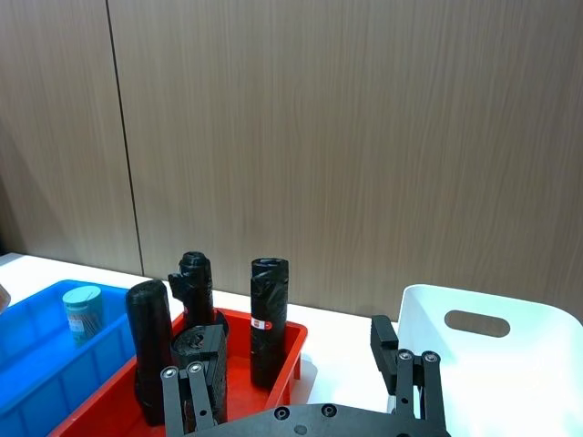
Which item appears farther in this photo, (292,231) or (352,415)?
(292,231)

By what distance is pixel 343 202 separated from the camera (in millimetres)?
575

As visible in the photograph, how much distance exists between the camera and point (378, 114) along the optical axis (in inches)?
20.45

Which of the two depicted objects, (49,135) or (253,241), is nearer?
(253,241)

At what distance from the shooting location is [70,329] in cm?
51.3

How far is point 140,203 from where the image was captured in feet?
2.284

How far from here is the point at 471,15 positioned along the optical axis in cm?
45.1

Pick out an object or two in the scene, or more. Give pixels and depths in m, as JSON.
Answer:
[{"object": "white box", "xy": [428, 301], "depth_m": 0.488}]

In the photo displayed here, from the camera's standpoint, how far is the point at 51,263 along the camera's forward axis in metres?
0.796

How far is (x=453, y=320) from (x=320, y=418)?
55.0 centimetres

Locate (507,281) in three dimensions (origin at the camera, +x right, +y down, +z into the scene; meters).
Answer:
(0.327, 0.094, 0.534)

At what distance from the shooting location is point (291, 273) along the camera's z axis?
0.643 metres

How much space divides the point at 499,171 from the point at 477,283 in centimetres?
17.5

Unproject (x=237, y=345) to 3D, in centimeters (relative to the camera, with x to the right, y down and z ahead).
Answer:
(-7.4, 17.8, 50.3)

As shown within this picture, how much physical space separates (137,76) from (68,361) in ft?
1.517

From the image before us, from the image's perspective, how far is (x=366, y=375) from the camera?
1.595 ft

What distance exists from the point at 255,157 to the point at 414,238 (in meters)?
0.286

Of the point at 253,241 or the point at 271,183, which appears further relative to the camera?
the point at 253,241
